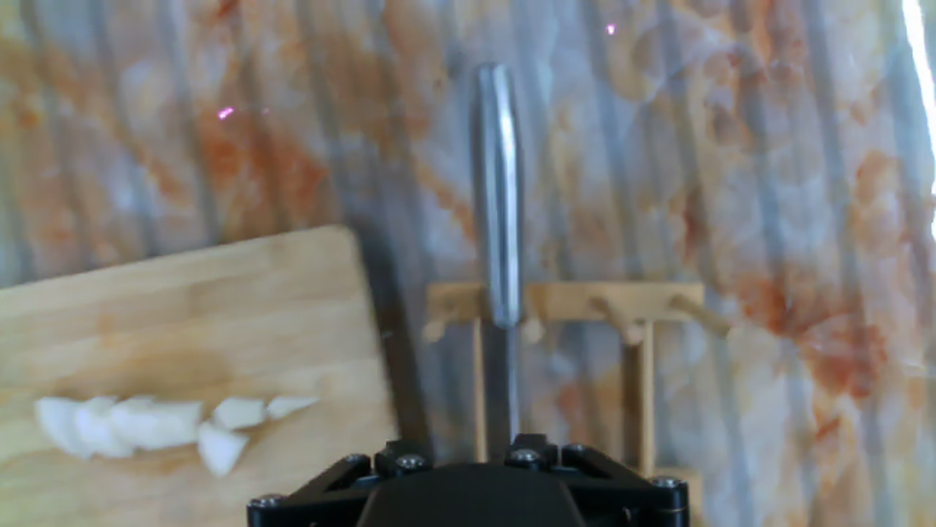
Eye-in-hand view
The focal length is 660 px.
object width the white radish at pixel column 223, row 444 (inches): 0.9
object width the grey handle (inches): 0.8
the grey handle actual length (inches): 4.7
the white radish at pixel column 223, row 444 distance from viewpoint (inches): 14.9
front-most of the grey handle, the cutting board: grey handle
